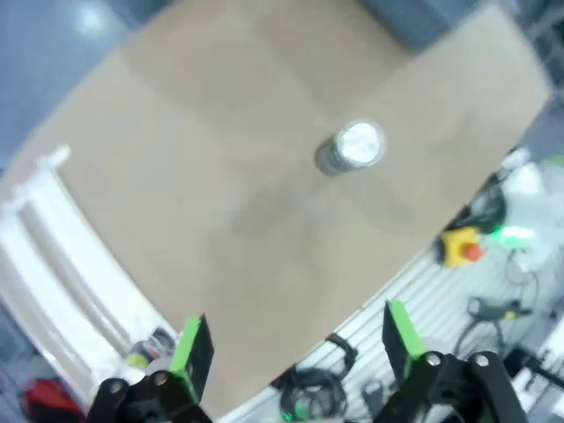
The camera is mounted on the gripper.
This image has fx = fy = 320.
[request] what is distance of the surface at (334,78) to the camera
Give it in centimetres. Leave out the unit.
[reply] 47.0
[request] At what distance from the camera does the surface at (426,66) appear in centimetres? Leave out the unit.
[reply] 48.9
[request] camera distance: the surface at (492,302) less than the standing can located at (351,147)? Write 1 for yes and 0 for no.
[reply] 0
